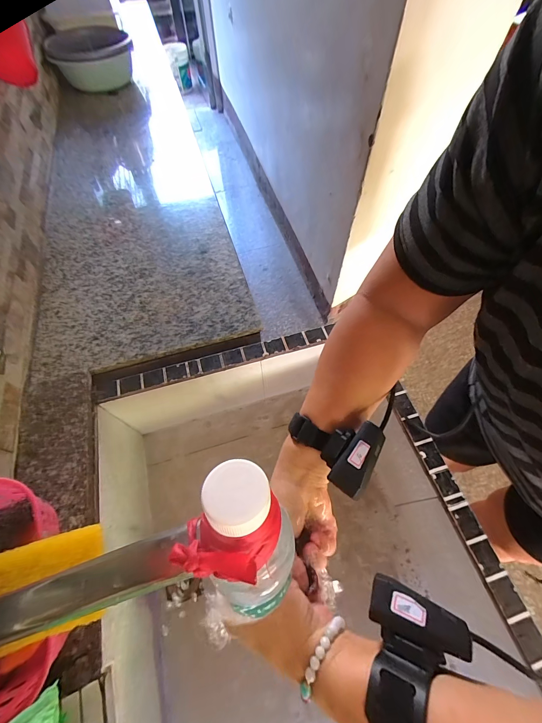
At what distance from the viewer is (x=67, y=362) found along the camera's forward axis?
0.54 metres

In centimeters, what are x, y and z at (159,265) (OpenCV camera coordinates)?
(-25.0, -21.5, 67.0)

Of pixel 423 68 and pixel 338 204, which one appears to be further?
pixel 338 204

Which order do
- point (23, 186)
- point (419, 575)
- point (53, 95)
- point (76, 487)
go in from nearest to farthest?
point (76, 487)
point (419, 575)
point (23, 186)
point (53, 95)

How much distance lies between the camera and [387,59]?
2.304 feet

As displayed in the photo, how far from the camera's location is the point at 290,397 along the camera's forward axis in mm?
715

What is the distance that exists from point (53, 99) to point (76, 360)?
1161 mm

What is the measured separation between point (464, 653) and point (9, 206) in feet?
3.07

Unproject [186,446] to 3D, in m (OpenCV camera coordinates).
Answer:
(-0.188, 0.189, 0.667)

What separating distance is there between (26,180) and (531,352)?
0.99 m

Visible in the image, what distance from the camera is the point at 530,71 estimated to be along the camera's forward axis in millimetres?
154

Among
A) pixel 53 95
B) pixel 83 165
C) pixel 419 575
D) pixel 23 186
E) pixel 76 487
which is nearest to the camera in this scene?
pixel 76 487

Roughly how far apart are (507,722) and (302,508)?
184mm

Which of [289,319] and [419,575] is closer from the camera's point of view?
[419,575]

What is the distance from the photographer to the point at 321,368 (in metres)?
0.33

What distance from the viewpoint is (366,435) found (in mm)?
292

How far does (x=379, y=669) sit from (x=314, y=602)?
0.234 feet

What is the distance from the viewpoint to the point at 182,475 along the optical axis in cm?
63.5

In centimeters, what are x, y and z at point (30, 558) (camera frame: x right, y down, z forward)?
(-21.4, 17.6, 26.6)

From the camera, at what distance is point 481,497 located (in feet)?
3.58

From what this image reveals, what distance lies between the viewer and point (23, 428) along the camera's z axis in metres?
0.47

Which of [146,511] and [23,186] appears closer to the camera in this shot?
[146,511]

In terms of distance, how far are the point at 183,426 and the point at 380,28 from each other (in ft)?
3.21
